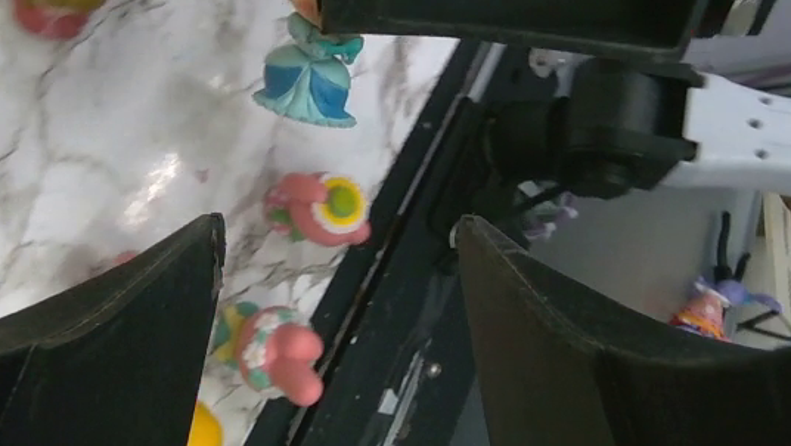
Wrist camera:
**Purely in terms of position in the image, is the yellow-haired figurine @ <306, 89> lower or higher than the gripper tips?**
Higher.

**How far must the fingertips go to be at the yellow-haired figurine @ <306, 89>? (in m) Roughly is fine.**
0.04

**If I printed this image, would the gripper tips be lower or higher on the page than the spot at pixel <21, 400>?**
Higher.

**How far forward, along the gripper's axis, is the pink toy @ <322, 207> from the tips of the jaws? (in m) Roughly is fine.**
0.09

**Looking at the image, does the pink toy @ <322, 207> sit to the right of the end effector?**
No.

